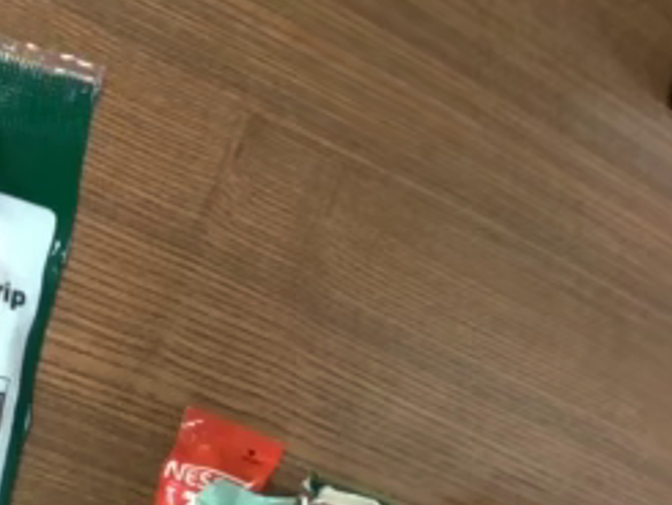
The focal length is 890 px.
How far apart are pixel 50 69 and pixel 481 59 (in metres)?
0.156

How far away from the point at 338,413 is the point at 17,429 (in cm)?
10.5

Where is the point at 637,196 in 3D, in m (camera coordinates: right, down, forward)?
(0.109, -0.021, 0.368)

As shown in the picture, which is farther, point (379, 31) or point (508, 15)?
point (508, 15)

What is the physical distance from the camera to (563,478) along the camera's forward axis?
1.107 feet

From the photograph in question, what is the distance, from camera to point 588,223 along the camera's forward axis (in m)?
0.353

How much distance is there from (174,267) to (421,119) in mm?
104

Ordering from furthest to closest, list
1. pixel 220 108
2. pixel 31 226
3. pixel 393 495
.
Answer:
pixel 393 495 > pixel 220 108 > pixel 31 226

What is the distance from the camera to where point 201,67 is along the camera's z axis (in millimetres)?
273

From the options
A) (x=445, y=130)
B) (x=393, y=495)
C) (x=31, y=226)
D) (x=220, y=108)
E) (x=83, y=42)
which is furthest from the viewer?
(x=445, y=130)

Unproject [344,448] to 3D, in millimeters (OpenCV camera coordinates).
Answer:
(2, 62, 289)

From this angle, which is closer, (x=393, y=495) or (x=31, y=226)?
(x=31, y=226)

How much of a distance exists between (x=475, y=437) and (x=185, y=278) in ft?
0.389

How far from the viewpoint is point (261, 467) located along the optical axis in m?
0.269

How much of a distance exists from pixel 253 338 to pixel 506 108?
5.06 inches

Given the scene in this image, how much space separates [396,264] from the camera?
306 mm

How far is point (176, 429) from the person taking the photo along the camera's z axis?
0.258 m

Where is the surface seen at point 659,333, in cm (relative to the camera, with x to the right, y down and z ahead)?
(11.7, 3.1, 36.9)

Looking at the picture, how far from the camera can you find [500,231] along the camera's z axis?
331 mm

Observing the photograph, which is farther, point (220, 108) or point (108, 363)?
point (220, 108)

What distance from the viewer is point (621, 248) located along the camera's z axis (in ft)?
1.186

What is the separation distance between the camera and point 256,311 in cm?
27.6
